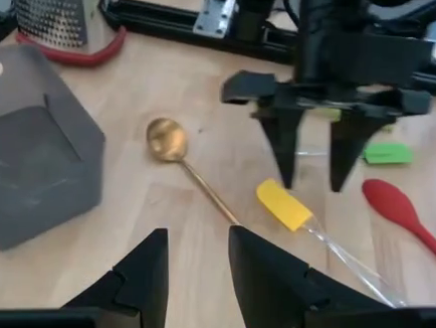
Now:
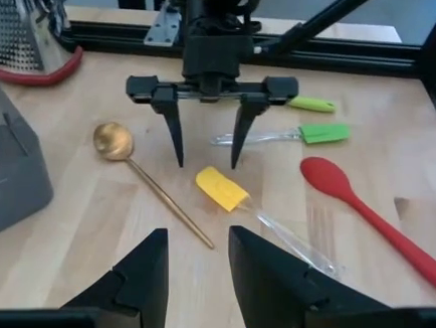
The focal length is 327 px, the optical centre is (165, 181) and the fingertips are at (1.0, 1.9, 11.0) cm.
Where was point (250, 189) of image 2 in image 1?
[313, 209]
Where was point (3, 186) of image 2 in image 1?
[61, 186]
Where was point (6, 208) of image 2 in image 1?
[57, 209]
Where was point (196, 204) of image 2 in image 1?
[257, 220]
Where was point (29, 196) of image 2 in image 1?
[79, 198]
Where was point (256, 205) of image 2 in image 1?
[320, 227]
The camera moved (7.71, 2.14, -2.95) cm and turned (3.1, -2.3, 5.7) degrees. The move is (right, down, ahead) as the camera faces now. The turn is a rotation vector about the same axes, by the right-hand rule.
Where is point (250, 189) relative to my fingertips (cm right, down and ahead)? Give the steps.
Match in image 1: (313, 209)
Lens distortion: small
Without the rotation = (313, 209) rotated by (-3.1, 2.3, -5.7) degrees = (333, 212)
Parallax in x = 333 - 250 = 83 px
Pixels from centre = 333 - 165 = 168 px
Depth = (focal length × move right - pixels from centre × move ahead) / parallax = (327 × 7.71 - 168 × (-2.95)) / 83 = (2521.17 - (-495.6)) / 83 = 3016.77 / 83 = 36.3 cm
Right of the camera = (x - centre x) × depth / focal length = (250 - 165) × 36.3 / 327 = 9.4 cm
Down from the camera = (y - centre y) × depth / focal length = (189 - 181) × 36.3 / 327 = 0.9 cm
Offset = (right, down, depth) - fingertips = (9.4, 0.9, 36.3) - (1.0, 1.9, 11.0) = (8.4, -1.0, 25.3) cm
Would closing now pinch that exact spot? no
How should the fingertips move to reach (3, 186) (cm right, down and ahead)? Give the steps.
Match in image 1: (61, 186)
Lens distortion: small
Without the rotation = (61, 186) rotated by (-3.1, 2.3, -5.7) degrees = (77, 213)
Parallax in x = 77 - 3 = 74 px
Pixels from centre = 77 - 165 = -88 px
Depth = (focal length × move right - pixels from centre × move ahead) / parallax = (327 × 7.71 - (-88) × (-2.95)) / 74 = (2521.17 - 259.6) / 74 = 2261.57 / 74 = 30.6 cm
Right of the camera = (x - centre x) × depth / focal length = (3 - 165) × 30.6 / 327 = -15.2 cm
Down from the camera = (y - centre y) × depth / focal length = (186 - 181) × 30.6 / 327 = 0.5 cm
Offset = (right, down, depth) - fingertips = (-15.2, 0.5, 30.6) - (1.0, 1.9, 11.0) = (-16.2, -1.4, 19.6) cm
Would closing now pinch that exact spot? no
